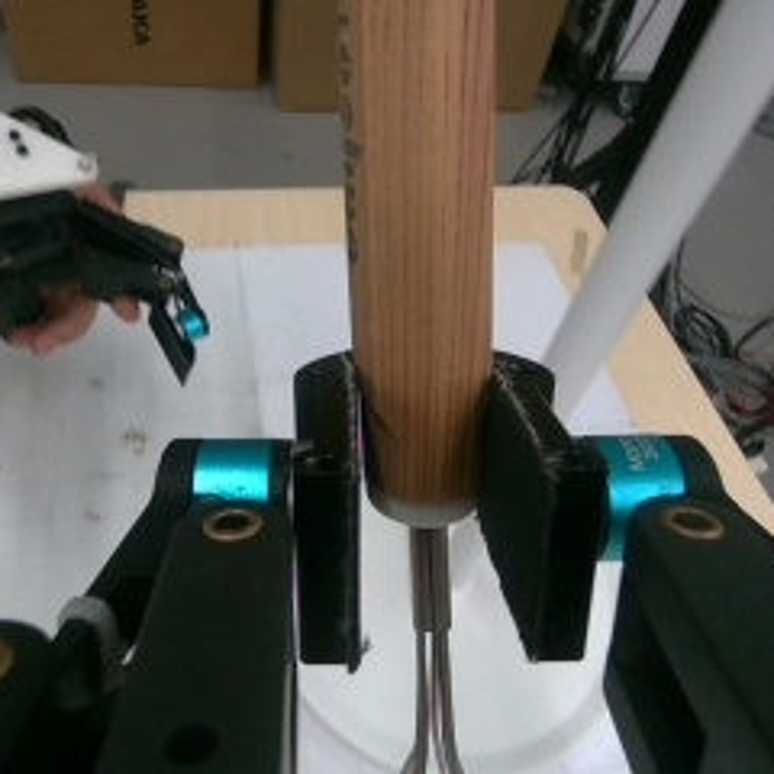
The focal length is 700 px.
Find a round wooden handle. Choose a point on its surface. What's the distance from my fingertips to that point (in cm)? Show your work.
Where the fingertips would meet: at (400, 427), depth ≈ 11.2 cm
Round wooden handle: at (417, 62), depth ≈ 8.0 cm
Forward = object depth − fingertip depth = 8.0 − 11.2 = -3.2 cm
Right of the fingertips ≈ -0.1 cm
Down from the fingertips ≈ -4.3 cm
Distance = √(forward² + right² + down²) = √((-3.2)² + (-0.1)² + (-4.3)²) = 5.4 cm
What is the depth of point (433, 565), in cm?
10.4
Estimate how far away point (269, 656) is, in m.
0.051
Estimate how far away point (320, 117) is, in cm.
188.1
